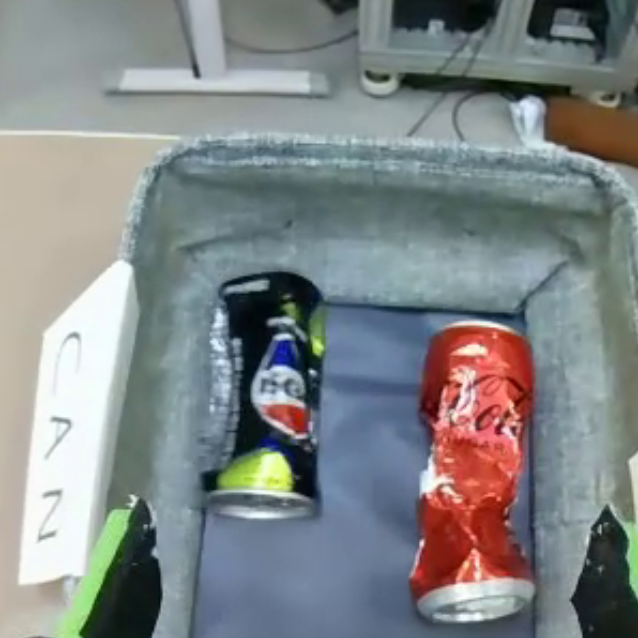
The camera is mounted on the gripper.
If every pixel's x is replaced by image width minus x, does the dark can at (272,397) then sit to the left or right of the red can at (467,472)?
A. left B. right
B
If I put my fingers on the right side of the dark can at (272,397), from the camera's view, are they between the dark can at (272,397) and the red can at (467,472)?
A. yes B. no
A
